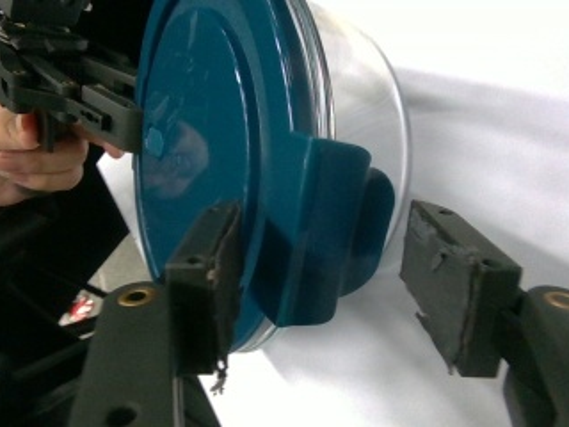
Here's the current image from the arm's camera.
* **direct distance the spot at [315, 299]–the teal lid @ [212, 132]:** 7 cm
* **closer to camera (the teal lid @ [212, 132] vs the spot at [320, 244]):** the spot at [320, 244]
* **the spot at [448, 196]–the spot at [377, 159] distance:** 5 cm
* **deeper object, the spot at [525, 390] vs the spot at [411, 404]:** the spot at [411, 404]
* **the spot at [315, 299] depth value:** 11 cm
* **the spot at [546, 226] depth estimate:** 14 cm
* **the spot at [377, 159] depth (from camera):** 20 cm
